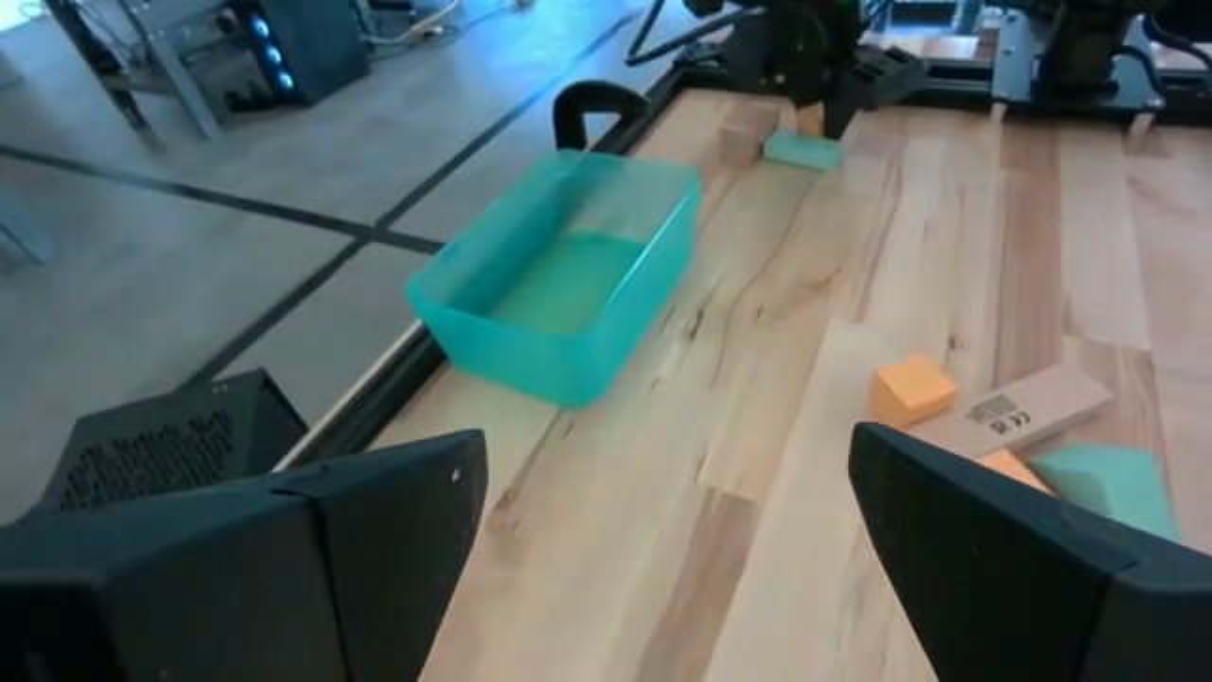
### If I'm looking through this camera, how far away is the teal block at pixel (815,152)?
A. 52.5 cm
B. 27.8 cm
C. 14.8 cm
A

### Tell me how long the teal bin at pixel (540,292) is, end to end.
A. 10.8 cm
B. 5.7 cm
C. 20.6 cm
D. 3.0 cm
C

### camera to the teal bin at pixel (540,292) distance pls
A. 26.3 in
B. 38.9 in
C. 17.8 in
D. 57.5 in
C

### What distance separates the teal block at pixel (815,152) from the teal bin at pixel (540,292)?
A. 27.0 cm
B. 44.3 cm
A

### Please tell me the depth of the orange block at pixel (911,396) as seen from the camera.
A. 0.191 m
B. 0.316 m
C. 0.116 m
B

